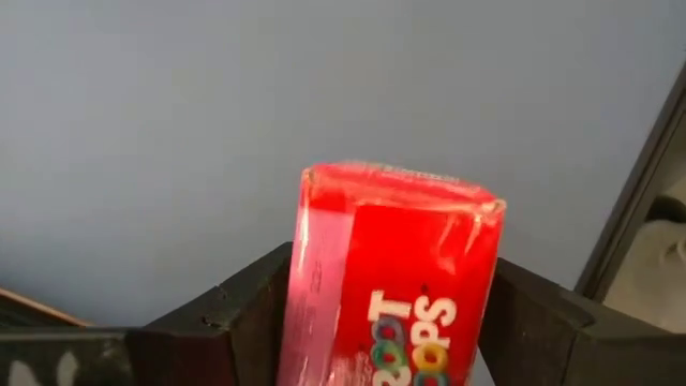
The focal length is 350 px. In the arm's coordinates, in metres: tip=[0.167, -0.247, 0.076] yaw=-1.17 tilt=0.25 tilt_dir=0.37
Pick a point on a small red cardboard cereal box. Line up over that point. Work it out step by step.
Small red cardboard cereal box: pixel (399, 228)
Where the gripper would land: (378, 256)
Gap right in the image ≈ 0.000 m
Gap up in the image ≈ 0.016 m
Image right, in the arm's axes = (cos(yaw), sin(yaw)) = (cos(-1.17), sin(-1.17)) = (0.390, -0.921)
Image up, in the arm's axes = (-sin(yaw), cos(yaw)) = (0.921, 0.390)
Move = gap right × image right + gap up × image up = 0.000 × (0.390, -0.921) + 0.016 × (0.921, 0.390) = (0.015, 0.006) m
New position = tip + move = (0.167, -0.247) + (0.015, 0.006) = (0.182, -0.241) m
Distance to move = √(0.015² + 0.006²) = 0.016 m
Lined up before moving (within 0.02 m)? 0.016 < 0.02, so yes
